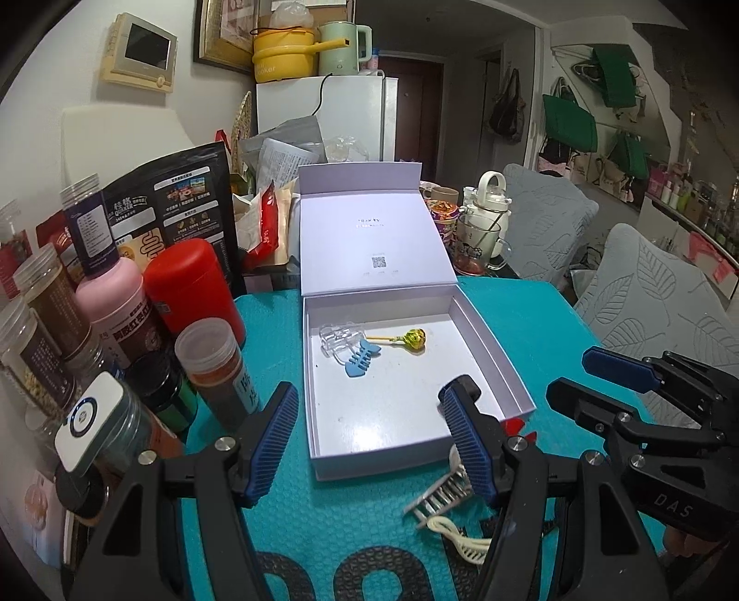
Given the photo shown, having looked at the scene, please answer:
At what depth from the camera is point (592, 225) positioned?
1552 mm

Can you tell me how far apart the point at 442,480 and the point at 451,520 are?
4.5 cm

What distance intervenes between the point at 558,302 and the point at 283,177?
591 mm

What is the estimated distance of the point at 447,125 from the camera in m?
3.001

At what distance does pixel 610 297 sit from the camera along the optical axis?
17.12 inches

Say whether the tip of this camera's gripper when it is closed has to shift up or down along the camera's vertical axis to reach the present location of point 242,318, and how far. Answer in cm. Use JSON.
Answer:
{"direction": "up", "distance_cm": 2.6}

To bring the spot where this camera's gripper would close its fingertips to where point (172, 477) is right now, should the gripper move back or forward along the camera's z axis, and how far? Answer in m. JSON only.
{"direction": "back", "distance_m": 0.071}

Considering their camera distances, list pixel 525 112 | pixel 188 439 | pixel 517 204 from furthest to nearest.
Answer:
pixel 525 112, pixel 517 204, pixel 188 439

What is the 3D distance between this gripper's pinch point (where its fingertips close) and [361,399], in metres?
0.194

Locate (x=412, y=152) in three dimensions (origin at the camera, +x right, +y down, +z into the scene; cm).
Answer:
(60.7, -217.6, 339.4)

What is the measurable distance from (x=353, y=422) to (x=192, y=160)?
40.3 centimetres

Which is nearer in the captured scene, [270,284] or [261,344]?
[261,344]

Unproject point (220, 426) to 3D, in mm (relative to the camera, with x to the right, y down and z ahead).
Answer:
(-168, 130, 274)

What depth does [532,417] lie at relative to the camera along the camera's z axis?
288mm

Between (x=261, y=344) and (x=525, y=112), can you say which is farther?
(x=525, y=112)

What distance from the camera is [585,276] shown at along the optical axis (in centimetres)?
139.9

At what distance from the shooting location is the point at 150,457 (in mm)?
60

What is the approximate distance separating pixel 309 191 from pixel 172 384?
38.5 centimetres

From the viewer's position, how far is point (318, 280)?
381mm

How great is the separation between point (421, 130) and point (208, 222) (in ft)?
12.422

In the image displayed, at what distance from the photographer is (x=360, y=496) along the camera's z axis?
0.744ft

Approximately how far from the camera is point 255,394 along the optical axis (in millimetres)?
276

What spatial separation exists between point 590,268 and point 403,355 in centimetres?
186.6

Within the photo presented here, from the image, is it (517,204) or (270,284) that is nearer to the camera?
(270,284)

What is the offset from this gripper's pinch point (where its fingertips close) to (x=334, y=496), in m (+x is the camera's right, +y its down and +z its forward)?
(-0.031, 0.138, 0.095)

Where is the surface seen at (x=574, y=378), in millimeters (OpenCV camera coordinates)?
(302, 96, 326)

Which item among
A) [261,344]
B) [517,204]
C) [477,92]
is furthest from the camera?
[477,92]
